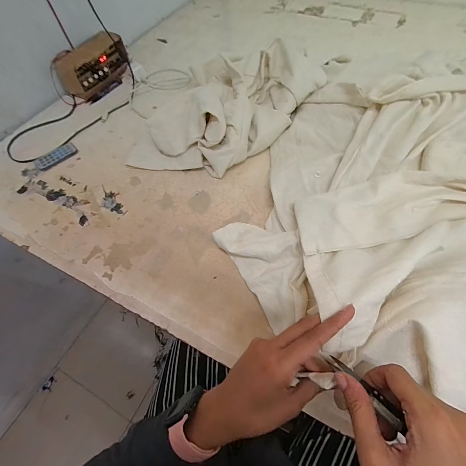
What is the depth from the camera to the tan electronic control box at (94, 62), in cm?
67.8
